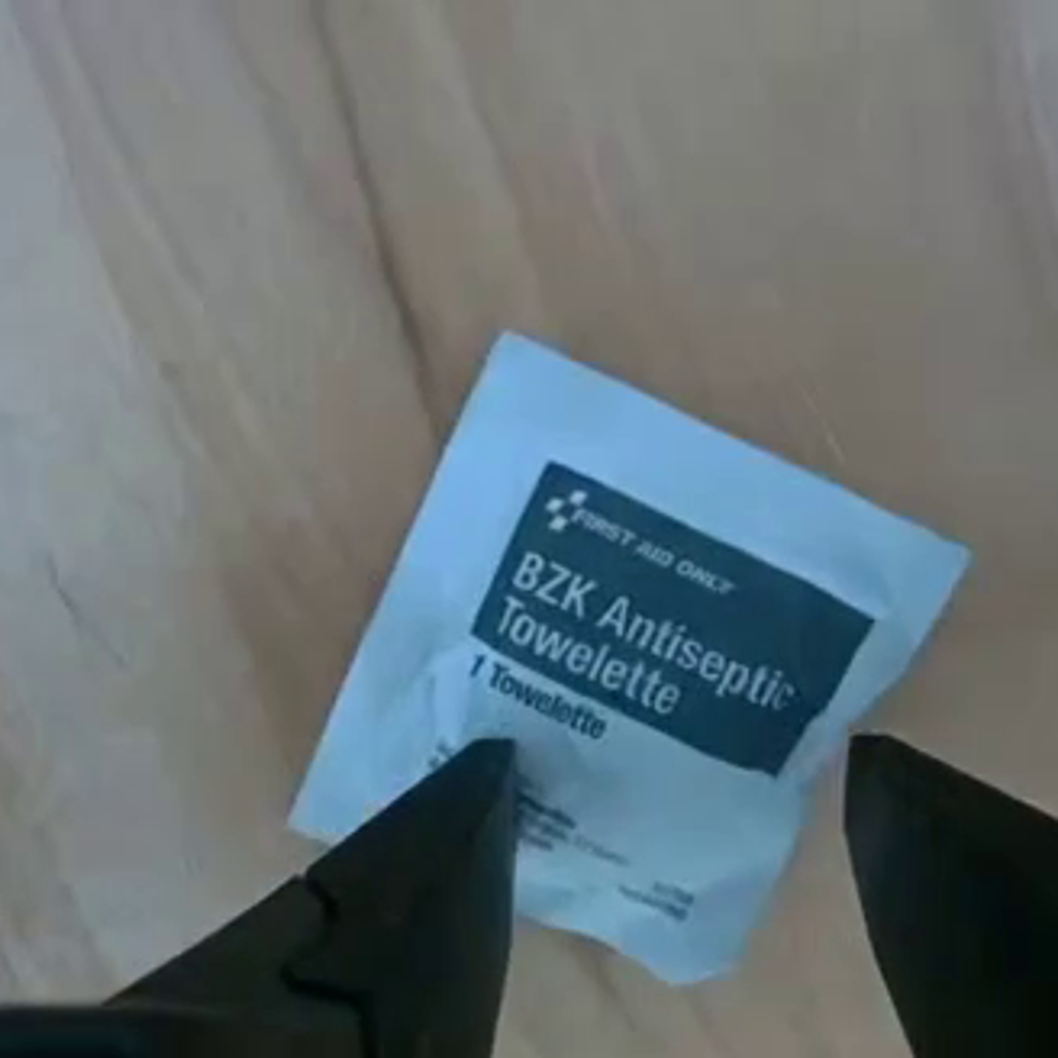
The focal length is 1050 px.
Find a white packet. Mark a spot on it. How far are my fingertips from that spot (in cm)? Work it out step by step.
Where the fingertips would meet: pixel (670, 773), depth ~ 11.0 cm
White packet: pixel (662, 608), depth ~ 10.1 cm
Ahead = object depth - fingertip depth = 10.1 - 11.0 = -0.9 cm
Right of the fingertips ~ -0.1 cm
Down from the fingertips ~ -1.7 cm
Straight-line distance = sqrt(ahead**2 + right**2 + down**2) = sqrt((-0.9)**2 + (-0.1)**2 + (-1.7)**2) = 1.9 cm
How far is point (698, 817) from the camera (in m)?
0.106
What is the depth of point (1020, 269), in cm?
10.0
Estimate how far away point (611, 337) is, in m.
0.097
